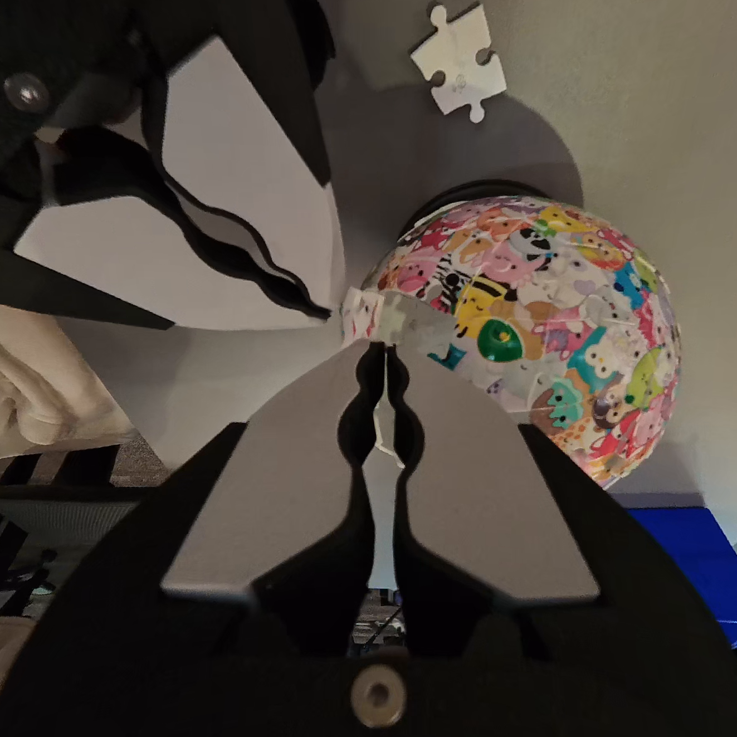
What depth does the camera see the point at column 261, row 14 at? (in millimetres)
89
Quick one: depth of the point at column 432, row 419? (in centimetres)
9.5
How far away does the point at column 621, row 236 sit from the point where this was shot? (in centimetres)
14.7
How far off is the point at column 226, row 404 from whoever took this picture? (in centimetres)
33.5
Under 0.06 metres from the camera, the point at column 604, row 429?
no
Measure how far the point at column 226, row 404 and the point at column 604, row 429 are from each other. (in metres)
0.270
